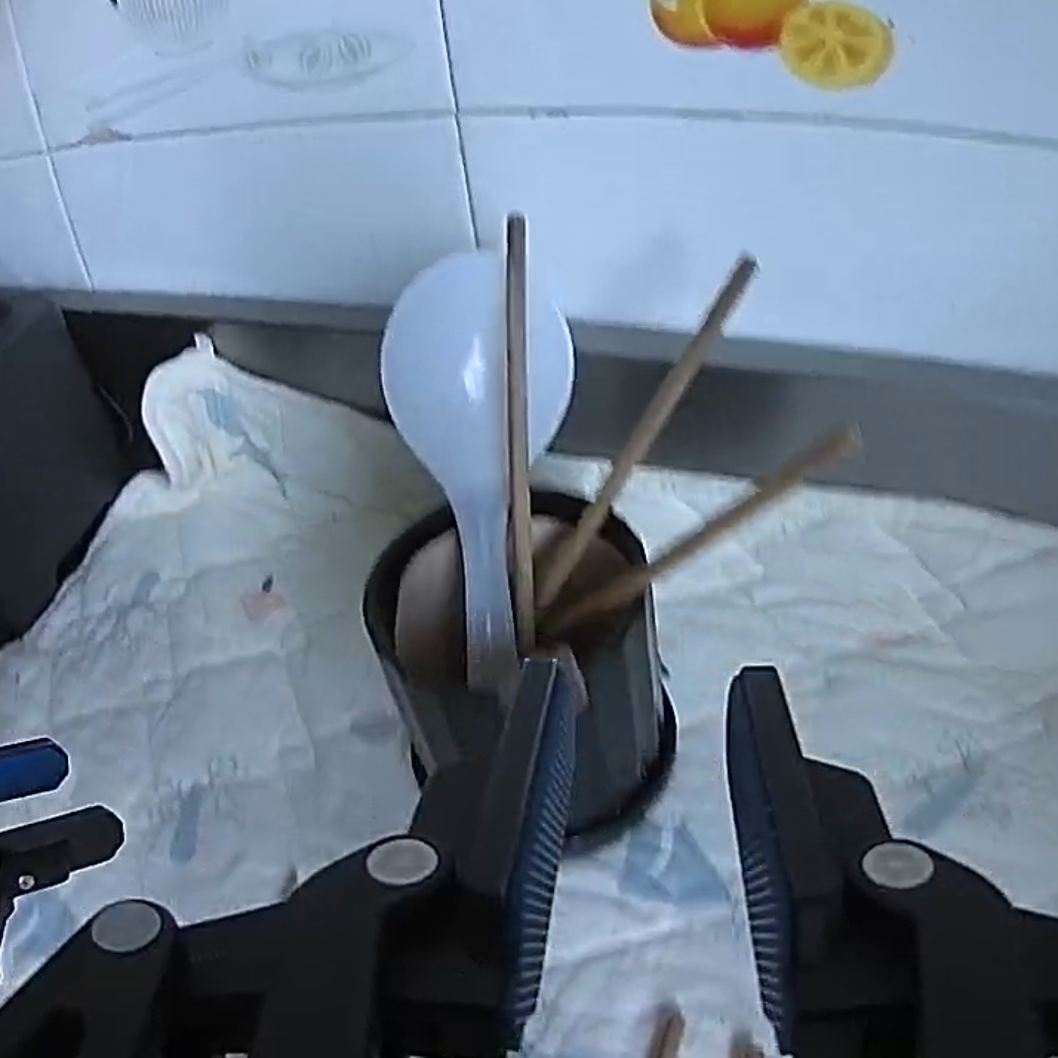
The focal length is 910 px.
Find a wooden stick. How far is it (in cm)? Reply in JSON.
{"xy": [566, 551], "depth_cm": 34.3}
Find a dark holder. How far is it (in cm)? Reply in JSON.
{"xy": [624, 725], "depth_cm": 32.1}
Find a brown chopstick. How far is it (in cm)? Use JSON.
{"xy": [674, 1027], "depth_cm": 27.7}
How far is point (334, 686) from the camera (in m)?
0.417
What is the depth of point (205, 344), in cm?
50.8
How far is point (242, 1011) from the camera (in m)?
0.063
